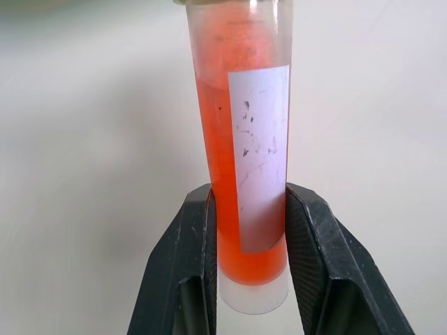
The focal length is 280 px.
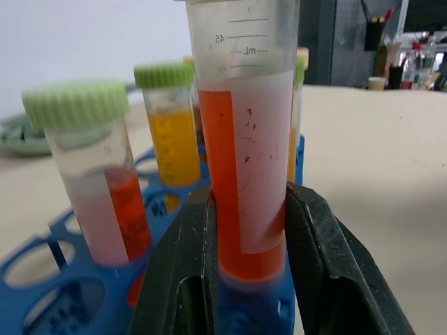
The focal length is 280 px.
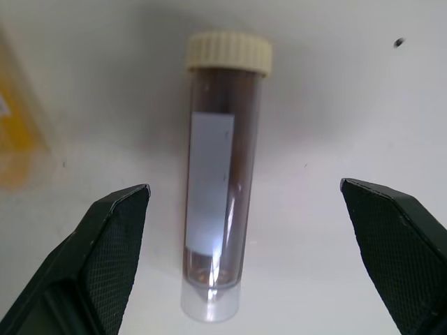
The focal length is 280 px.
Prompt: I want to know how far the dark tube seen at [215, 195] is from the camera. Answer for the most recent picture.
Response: Around 111 mm

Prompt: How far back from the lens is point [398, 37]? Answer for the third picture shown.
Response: Around 118 mm

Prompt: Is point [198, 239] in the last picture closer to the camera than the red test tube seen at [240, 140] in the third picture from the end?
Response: No

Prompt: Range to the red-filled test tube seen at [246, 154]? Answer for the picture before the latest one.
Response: Around 78 mm

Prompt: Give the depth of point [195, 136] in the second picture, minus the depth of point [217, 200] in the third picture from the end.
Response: 99 mm

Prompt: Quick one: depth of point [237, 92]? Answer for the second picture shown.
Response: Around 73 mm

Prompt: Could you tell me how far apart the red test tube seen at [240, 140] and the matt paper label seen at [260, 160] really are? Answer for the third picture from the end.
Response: Around 8 mm

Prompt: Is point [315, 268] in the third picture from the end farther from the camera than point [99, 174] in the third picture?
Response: No

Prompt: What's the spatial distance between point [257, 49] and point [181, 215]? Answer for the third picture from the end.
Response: Around 47 mm

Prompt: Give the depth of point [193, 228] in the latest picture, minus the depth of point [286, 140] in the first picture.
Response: 40 mm

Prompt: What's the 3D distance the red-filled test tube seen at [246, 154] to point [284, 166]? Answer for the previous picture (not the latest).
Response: Around 14 mm

